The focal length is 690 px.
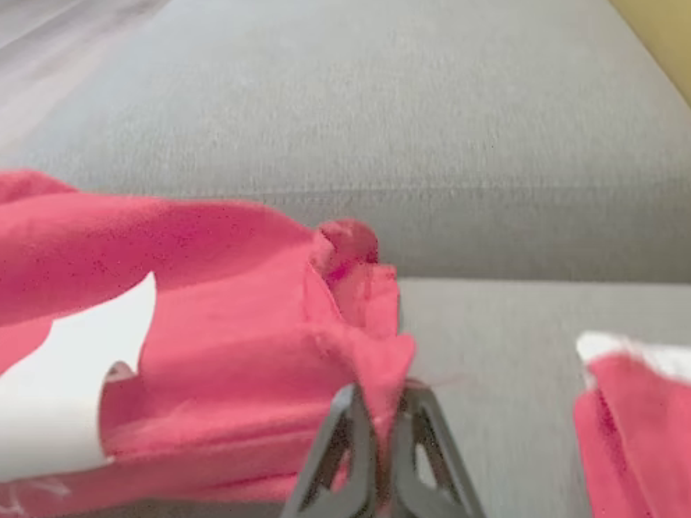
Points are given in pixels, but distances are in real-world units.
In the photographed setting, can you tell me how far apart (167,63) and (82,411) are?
52.1 centimetres

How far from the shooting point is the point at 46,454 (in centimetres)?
14.3

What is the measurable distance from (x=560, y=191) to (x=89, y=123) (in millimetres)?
351

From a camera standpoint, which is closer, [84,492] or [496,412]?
[84,492]

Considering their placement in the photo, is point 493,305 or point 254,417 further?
point 493,305

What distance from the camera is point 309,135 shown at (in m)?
0.49

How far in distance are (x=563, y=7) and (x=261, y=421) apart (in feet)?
2.15

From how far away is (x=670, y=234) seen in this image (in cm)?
44.7

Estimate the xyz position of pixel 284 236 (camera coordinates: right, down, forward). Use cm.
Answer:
(-1.8, -0.6, 20.9)

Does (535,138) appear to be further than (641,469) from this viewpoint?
Yes

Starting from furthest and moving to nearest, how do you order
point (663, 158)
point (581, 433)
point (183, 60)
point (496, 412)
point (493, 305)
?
point (183, 60), point (663, 158), point (493, 305), point (496, 412), point (581, 433)

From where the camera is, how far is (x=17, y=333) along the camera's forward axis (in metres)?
0.19

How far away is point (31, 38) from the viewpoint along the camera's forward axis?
7.098ft

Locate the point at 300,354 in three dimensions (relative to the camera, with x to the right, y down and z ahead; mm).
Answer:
(-10, 22, 155)

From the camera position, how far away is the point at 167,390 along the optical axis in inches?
6.27

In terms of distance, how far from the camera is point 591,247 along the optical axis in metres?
0.45

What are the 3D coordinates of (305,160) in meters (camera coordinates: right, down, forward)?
(-0.026, -0.065, 0.480)

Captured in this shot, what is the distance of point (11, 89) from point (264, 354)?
1.85m

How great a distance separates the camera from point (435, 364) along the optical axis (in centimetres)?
24.8

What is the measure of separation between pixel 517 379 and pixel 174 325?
12.4 cm

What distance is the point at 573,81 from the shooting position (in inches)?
21.00

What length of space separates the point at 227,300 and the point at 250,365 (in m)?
0.03

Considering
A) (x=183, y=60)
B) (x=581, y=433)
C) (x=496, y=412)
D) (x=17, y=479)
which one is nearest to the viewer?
(x=17, y=479)
